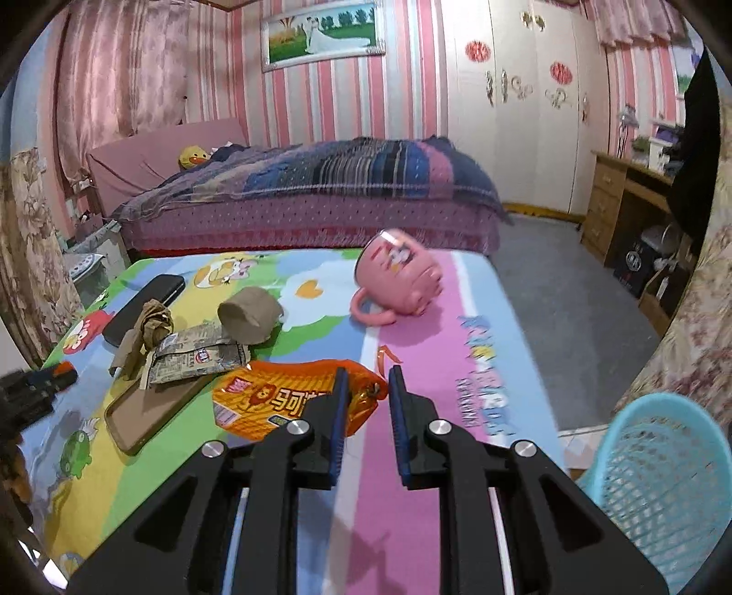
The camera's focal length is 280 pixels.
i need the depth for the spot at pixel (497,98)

1.64 m

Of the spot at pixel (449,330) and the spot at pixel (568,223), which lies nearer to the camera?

The spot at pixel (449,330)

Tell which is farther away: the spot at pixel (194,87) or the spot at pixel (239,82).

The spot at pixel (239,82)

